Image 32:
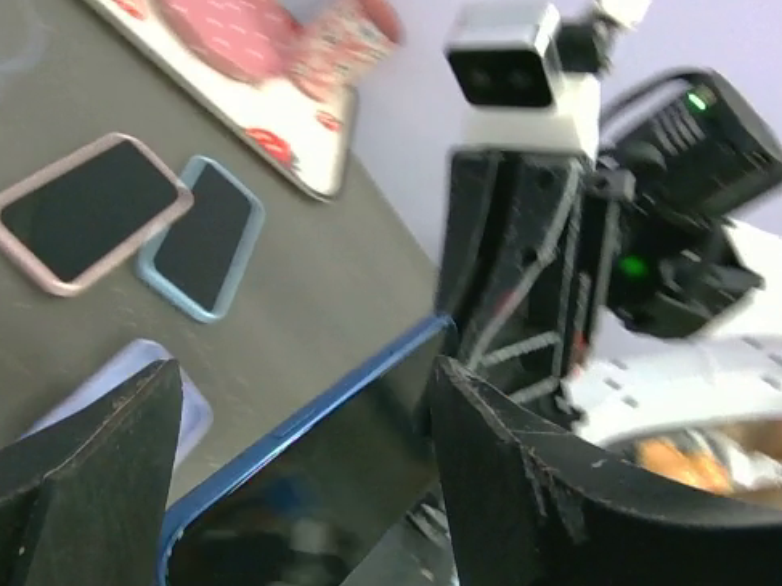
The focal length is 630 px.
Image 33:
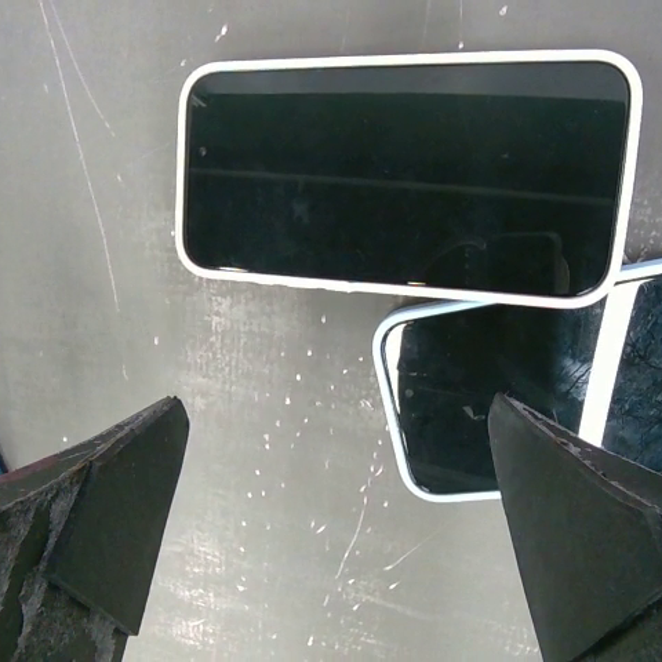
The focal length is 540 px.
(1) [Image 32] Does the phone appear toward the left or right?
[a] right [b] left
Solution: [b] left
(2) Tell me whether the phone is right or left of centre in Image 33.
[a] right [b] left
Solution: [a] right
